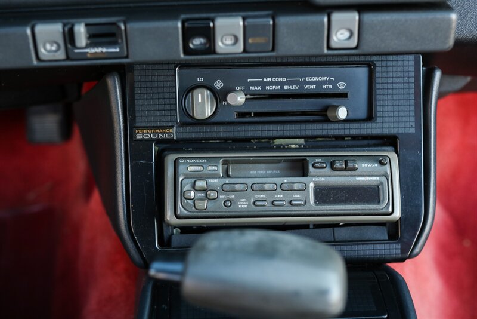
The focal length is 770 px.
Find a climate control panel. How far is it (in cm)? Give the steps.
Pixel: (275, 94)
Opposite edges: (177, 97), (370, 92)
Apparent size = sqrt((370 - 177)**2 + (97 - 92)**2) = 193 px
Real size ~ 15.5 cm
Distance = focal length * real size / apparent size = 770 * 15.5 / 193 = 61.8 cm
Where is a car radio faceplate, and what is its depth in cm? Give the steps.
Pixel: (281, 187)
Opposite edges: (163, 187), (397, 187)
Apparent size = 397 - 163 = 234 px
Real size ~ 18.7 cm
Distance = focal length * real size / apparent size = 770 * 18.7 / 234 = 61.5 cm
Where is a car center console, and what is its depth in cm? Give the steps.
Pixel: (279, 150)
Opposite edges: (131, 145), (422, 155)
Apparent size = sqrt((422 - 131)**2 + (155 - 145)**2) = 291 px
Real size ~ 23.4 cm
Distance = focal length * real size / apparent size = 770 * 23.4 / 291 = 61.9 cm
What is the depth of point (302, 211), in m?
0.61
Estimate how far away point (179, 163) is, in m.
0.61
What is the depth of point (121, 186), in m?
0.62
